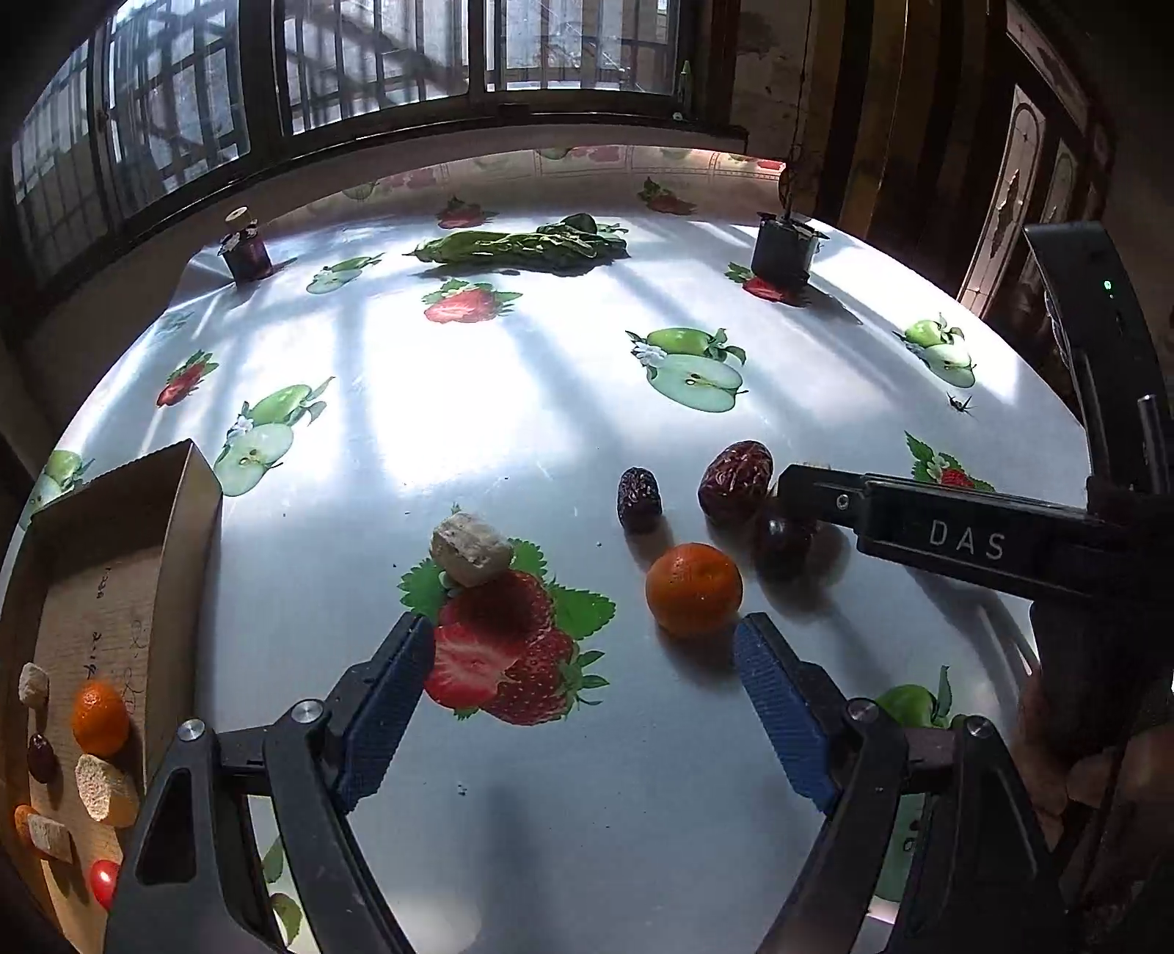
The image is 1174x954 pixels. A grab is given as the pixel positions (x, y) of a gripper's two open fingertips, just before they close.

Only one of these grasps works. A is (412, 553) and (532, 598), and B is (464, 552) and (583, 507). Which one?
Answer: A

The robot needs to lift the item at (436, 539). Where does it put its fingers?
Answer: [[413, 583], [538, 541]]

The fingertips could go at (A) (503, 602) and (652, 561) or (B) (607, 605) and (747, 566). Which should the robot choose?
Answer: B

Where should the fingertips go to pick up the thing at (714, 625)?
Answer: [[680, 540], [701, 671]]

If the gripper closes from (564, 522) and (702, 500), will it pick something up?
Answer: No

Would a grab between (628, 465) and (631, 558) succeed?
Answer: Yes

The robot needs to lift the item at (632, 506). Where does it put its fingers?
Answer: [[605, 540], [662, 481]]

